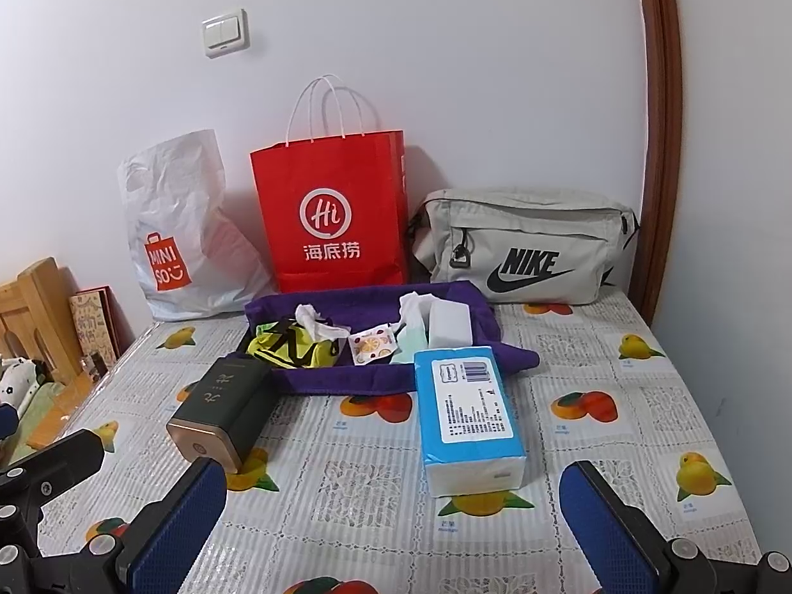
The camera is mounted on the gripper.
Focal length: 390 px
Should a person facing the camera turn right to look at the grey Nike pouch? No
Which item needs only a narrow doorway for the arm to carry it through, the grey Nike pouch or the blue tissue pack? The blue tissue pack
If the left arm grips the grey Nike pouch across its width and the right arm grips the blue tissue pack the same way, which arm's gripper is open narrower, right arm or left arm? Right arm
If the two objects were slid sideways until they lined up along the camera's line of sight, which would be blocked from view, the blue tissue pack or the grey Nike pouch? The grey Nike pouch
